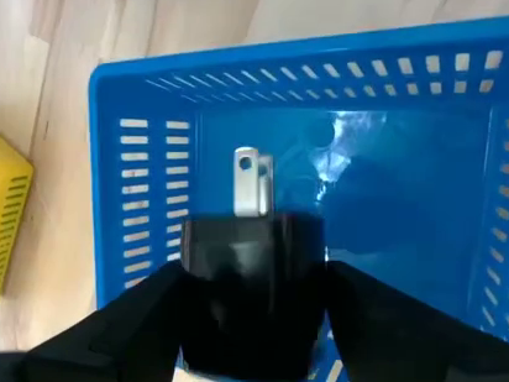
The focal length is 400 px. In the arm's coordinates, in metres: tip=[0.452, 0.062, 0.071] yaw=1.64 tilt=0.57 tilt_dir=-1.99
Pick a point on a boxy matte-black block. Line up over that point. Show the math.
Boxy matte-black block: at (253, 251)
Spot straight below the gripper: (258, 280)
Gap right in the picture ≈ 0.007 m
Gap up in the picture ≈ 0.012 m
Picture right, in the arm's axes = (cos(yaw), sin(yaw)) = (cos(1.64), sin(1.64)) = (-0.069, 0.998)
Picture up, in the arm's axes = (-sin(yaw), cos(yaw)) = (-0.998, -0.069)
Move = gap right * picture right + gap up * picture up = 0.007 * (-0.069, 0.998) + 0.012 * (-0.998, -0.069) = (-0.012, 0.006) m
New position = tip + move = (0.452, 0.062) + (-0.012, 0.006) = (0.440, 0.068) m
Distance to move = sqrt((-0.012)^2 + 0.006^2) = 0.013 m
Lined up before the move (within 0.02 m)? 0.013 < 0.02, so yes
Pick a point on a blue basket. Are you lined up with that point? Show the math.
Blue basket: at (342, 52)
Spot straight below the gripper: (258, 280)
Gap right in the picture ≈ 0.017 m
Gap up in the picture ≈ 0.062 m
Picture right, in the arm's axes = (cos(yaw), sin(yaw)) = (cos(1.64), sin(1.64)) = (-0.069, 0.998)
Picture up, in the arm's axes = (-sin(yaw), cos(yaw)) = (-0.998, -0.069)
Move = gap right * picture right + gap up * picture up = 0.017 * (-0.069, 0.998) + 0.062 * (-0.998, -0.069) = (-0.063, 0.013) m
New position = tip + move = (0.452, 0.062) + (-0.063, 0.013) = (0.389, 0.075) m
Distance to move = sqrt((-0.063)^2 + 0.013^2) = 0.064 m
Lined up (within 0.02 m)? 0.064 >= 0.02, so no
